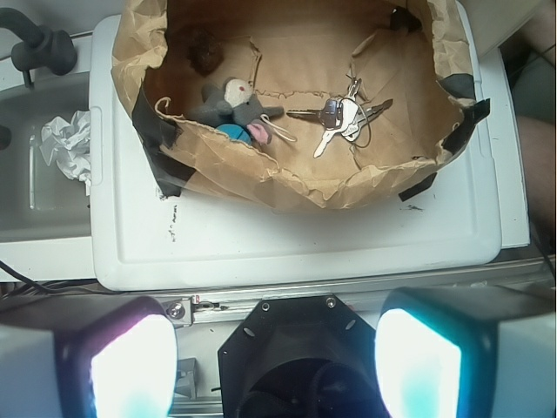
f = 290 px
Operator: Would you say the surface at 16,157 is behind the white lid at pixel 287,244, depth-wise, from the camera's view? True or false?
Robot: true
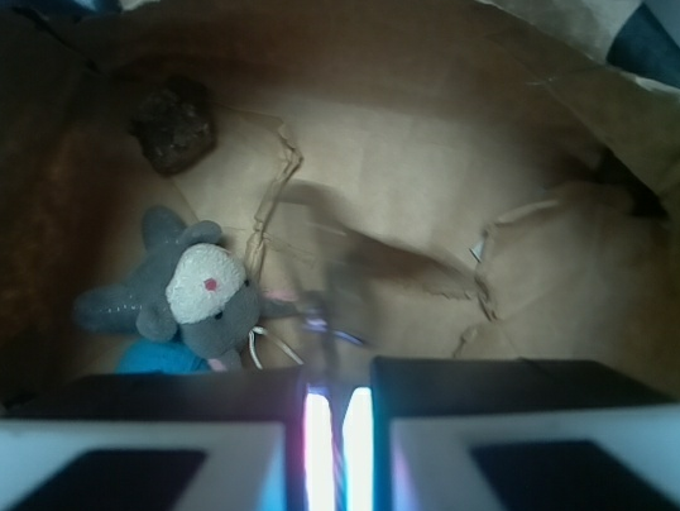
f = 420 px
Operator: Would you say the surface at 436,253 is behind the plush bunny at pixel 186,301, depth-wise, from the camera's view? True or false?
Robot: true
